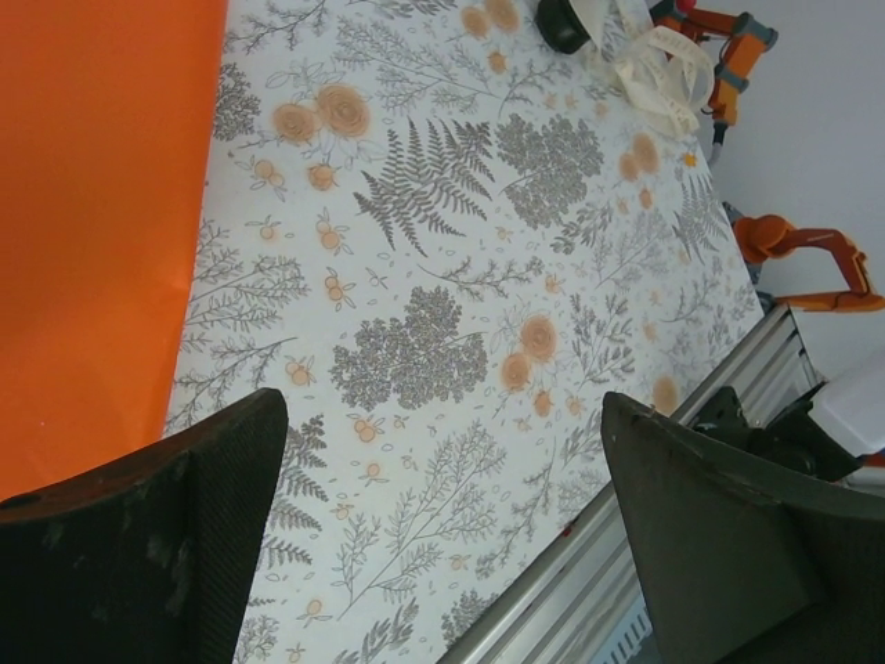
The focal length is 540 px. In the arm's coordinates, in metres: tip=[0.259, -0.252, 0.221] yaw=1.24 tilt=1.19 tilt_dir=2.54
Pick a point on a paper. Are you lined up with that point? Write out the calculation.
Paper: pixel (97, 208)
Where the gripper would land if lowered straight down: (248, 433)
Error right in the image ≈ -0.091 m
Error up in the image ≈ 0.100 m
Image right, in the arm's axes = (cos(yaw), sin(yaw)) = (cos(1.24), sin(1.24)) = (0.325, 0.946)
Image up, in the arm's axes = (-sin(yaw), cos(yaw)) = (-0.946, 0.325)
Move = error right × image right + error up × image up = -0.091 × (0.325, 0.946) + 0.100 × (-0.946, 0.325) = (-0.124, -0.054) m
Target = tip + move = (0.259, -0.252) + (-0.124, -0.054) = (0.135, -0.306) m
Length of the move = √((-0.124)² + (-0.054)²) = 0.135 m
Lined up (within 0.02 m)? 0.135 ≥ 0.02, so no
